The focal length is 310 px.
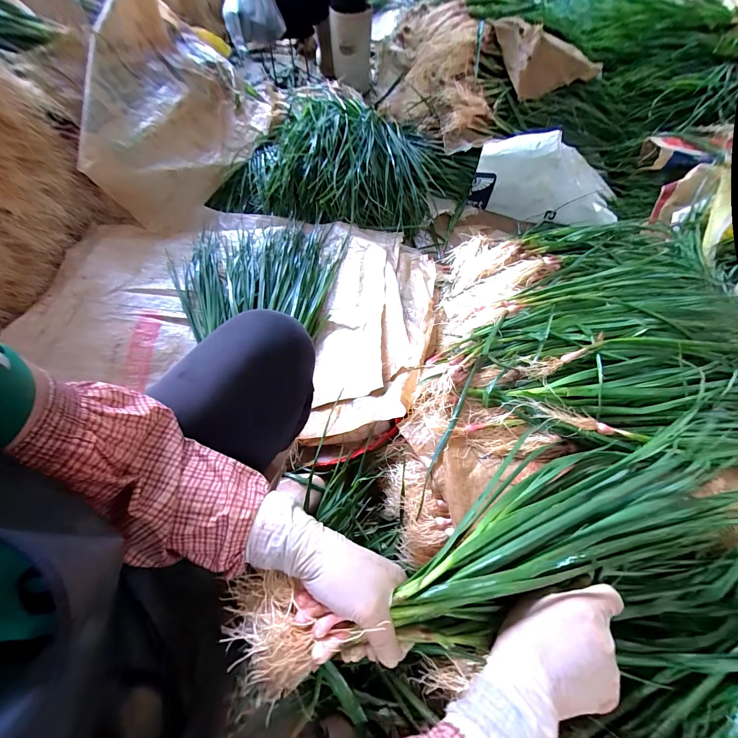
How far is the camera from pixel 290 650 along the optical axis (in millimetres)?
256

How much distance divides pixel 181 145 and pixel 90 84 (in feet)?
0.638

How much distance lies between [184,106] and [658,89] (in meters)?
1.582

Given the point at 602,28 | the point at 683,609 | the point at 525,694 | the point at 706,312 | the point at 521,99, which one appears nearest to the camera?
the point at 525,694

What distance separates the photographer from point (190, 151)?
0.865 metres

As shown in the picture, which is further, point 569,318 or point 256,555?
point 569,318

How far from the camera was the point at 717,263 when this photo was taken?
0.758m

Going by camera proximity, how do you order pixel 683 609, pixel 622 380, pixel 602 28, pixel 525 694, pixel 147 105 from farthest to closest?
pixel 602 28 → pixel 147 105 → pixel 622 380 → pixel 683 609 → pixel 525 694

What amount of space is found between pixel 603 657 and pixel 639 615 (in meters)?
0.168

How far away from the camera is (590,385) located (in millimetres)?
474

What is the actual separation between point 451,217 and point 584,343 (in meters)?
0.712

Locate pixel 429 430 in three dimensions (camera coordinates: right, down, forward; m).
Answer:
(0.096, 0.097, 0.491)

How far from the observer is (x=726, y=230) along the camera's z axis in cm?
76.6

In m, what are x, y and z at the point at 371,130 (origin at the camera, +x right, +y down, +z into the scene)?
(0.008, -0.690, 0.904)

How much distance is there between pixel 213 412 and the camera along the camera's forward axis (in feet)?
1.115

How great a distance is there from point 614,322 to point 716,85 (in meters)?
1.347

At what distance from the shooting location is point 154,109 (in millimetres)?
803

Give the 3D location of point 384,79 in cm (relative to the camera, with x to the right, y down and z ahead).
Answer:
(6.0, -109.0, 117.5)

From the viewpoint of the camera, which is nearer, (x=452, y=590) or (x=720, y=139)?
(x=452, y=590)

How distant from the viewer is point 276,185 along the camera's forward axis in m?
0.852

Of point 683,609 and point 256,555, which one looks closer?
point 256,555

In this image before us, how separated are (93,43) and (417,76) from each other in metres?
0.916

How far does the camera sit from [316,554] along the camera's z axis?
0.272 metres
